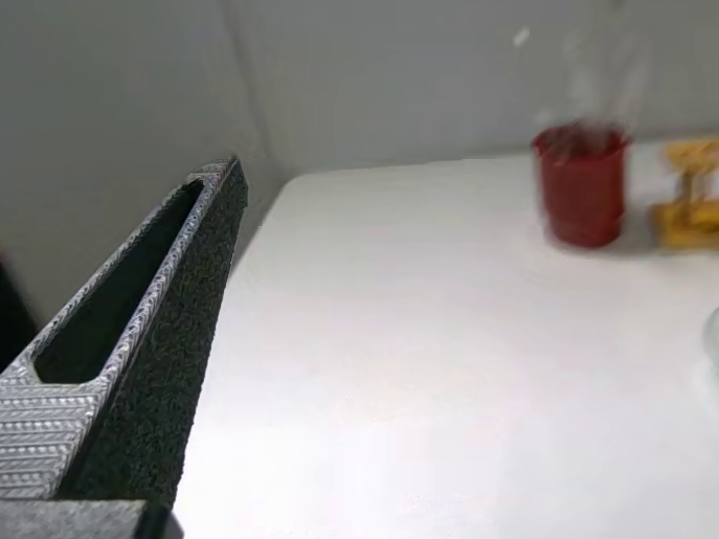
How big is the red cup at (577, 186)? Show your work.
Real span ~ 10.6 cm
Endpoints: (573, 245), (582, 125)
Apparent span = sqrt((582 - 573)**2 + (245 - 125)**2) = 120 px
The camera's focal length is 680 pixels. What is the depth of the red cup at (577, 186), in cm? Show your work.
Depth = focal length * real span / apparent span = 680 * 10.6 / 120 = 60.1 cm
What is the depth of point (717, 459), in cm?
38.4
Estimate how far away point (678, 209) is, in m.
0.568
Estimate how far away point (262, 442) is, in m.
0.446
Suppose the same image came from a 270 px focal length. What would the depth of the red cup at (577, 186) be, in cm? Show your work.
Depth = focal length * real span / apparent span = 270 * 10.6 / 120 = 23.9 cm
